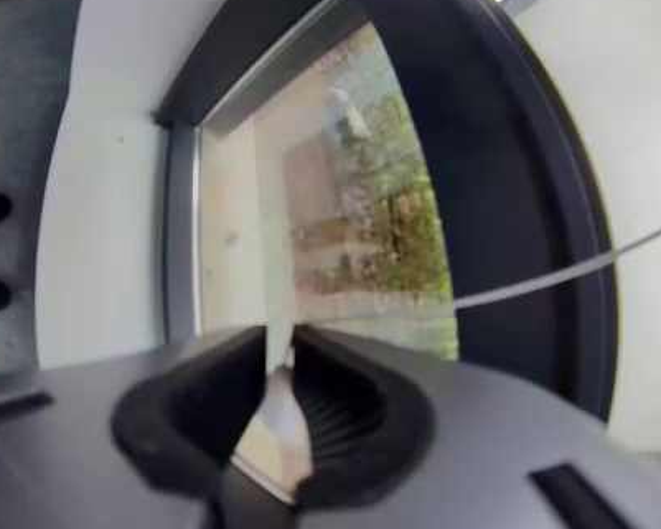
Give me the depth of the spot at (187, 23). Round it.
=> The spot at (187, 23) sits about 27 centimetres away.
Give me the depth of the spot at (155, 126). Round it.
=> The spot at (155, 126) sits about 51 centimetres away.
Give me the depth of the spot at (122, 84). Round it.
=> The spot at (122, 84) sits about 35 centimetres away.
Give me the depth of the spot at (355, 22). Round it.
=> The spot at (355, 22) sits about 32 centimetres away.
